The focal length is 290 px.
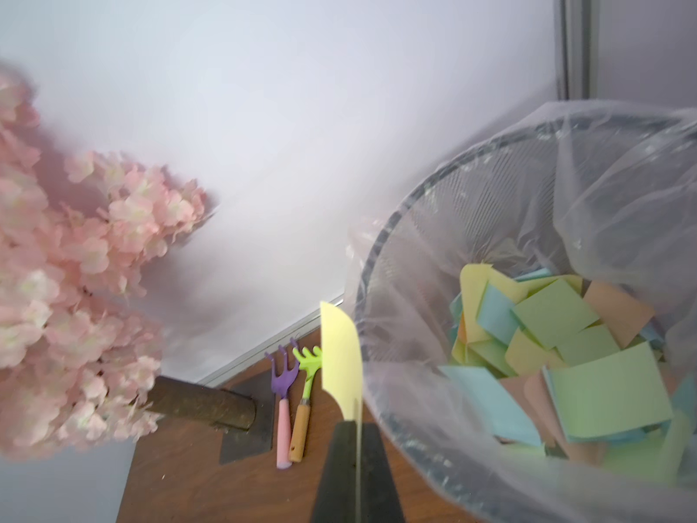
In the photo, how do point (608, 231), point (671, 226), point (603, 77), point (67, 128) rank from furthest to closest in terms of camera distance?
1. point (603, 77)
2. point (67, 128)
3. point (608, 231)
4. point (671, 226)

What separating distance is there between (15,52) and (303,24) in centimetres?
26.8

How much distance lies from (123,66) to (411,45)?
30.6 cm

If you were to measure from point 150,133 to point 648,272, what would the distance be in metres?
0.481

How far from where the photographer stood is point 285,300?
58.4 cm

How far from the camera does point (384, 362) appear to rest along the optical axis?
0.221 m

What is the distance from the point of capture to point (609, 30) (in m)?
0.344

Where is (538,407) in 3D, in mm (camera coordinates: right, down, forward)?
(149, 108, 236)

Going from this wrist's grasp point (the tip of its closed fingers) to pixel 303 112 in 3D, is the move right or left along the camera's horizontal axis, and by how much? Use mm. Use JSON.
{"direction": "left", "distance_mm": 57}

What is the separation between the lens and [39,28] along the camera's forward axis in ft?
0.838

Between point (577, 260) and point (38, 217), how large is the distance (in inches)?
19.92

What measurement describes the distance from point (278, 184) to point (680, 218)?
15.19 inches

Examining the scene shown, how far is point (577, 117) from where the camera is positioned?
0.199 m

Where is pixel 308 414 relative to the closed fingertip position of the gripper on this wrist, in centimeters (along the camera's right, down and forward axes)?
(-7.3, 20.0, 41.8)

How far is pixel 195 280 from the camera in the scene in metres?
0.500

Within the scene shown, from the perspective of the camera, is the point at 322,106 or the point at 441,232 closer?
the point at 441,232

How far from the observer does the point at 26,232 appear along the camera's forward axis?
0.268 meters

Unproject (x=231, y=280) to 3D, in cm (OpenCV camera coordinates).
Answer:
(-20.9, 3.1, 51.6)

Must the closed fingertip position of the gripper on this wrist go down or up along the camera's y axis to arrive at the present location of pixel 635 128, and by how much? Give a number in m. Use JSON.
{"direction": "up", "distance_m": 0.125}

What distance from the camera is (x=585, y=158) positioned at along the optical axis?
20.8 cm

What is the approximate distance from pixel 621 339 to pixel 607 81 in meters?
0.313

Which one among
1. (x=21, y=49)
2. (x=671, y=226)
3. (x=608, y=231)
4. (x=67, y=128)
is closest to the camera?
(x=671, y=226)

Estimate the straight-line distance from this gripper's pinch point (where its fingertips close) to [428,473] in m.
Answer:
0.088

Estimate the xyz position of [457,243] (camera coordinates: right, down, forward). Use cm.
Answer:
(10.5, -1.6, 28.7)

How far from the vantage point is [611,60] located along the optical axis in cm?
36.8

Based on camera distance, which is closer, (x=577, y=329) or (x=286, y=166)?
(x=577, y=329)

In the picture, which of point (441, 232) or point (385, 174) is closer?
point (441, 232)
